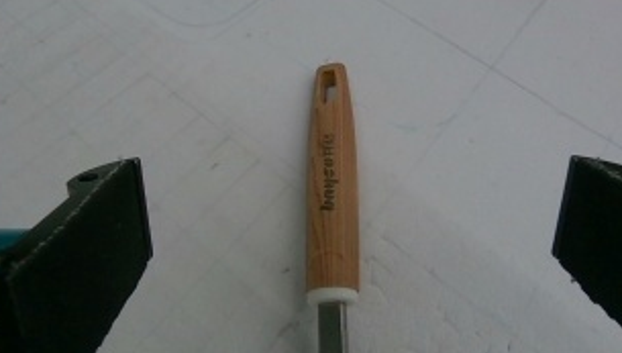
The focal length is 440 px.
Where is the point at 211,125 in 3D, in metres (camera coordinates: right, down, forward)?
(-0.049, -0.025, 0.216)

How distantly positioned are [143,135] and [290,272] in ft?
0.314

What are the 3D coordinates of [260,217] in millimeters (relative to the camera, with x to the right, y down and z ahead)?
(-23, 18, 198)

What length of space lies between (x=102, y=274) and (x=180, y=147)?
0.462ft

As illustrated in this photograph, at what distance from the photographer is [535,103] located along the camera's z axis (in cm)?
24.1

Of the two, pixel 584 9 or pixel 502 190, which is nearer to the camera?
pixel 502 190

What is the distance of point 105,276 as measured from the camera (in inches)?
2.94

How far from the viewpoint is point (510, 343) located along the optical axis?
0.183 metres

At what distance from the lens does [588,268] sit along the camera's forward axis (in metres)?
0.085

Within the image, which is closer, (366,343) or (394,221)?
(366,343)

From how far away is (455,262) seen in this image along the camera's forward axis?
19.7 centimetres

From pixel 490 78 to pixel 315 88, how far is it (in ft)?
0.333

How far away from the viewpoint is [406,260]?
0.197 metres

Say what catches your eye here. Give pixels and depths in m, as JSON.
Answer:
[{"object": "whisk", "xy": [333, 182], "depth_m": 0.188}]

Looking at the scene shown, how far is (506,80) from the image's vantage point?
0.809 feet

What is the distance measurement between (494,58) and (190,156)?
0.178 metres

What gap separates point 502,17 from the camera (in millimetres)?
269

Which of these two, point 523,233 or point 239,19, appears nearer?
point 523,233
